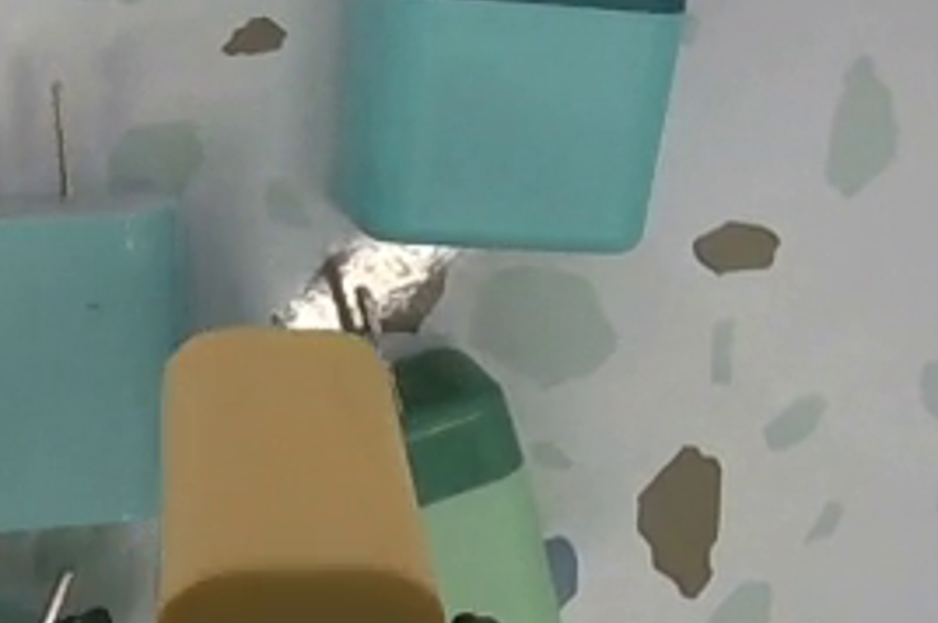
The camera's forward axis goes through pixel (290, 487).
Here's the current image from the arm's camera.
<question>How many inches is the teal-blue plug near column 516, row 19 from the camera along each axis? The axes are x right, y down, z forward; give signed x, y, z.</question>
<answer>[1.1, -2.3, 6.8]</answer>
